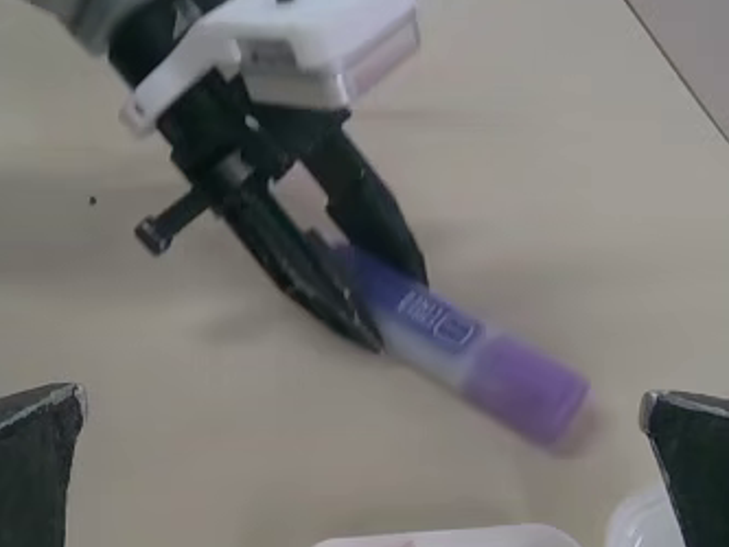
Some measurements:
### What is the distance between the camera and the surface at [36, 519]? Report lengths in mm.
About 82 mm from the camera.

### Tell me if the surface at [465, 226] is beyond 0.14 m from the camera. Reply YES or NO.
YES

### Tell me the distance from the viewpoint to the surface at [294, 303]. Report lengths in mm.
I'd say 323 mm.

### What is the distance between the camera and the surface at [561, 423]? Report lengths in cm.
It's 28 cm away.

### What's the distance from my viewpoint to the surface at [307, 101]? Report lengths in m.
0.23 m.

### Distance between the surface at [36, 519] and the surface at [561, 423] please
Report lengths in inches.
About 9 in.

